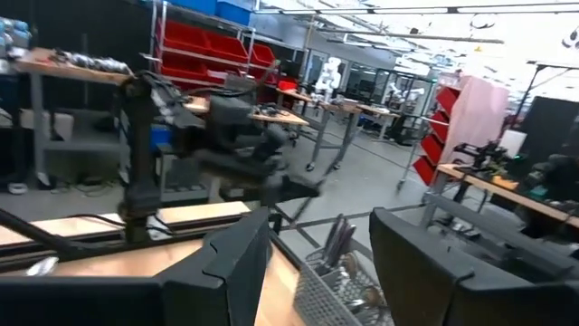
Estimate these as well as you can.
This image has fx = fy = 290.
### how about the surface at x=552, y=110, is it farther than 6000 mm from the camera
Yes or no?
No.

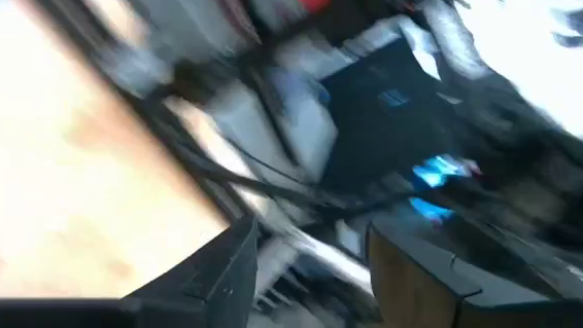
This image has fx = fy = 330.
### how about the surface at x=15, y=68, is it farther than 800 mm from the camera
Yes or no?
No.

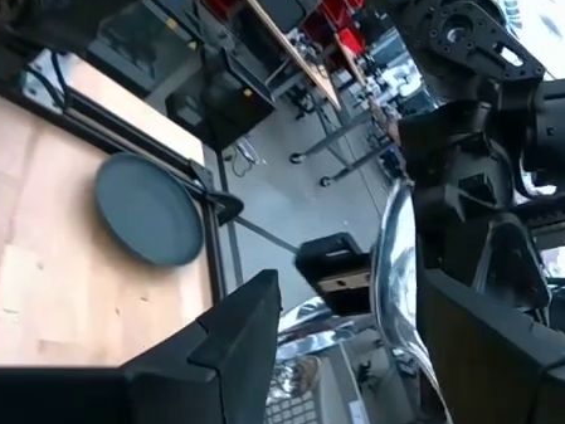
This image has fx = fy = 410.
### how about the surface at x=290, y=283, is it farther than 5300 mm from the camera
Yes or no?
No.

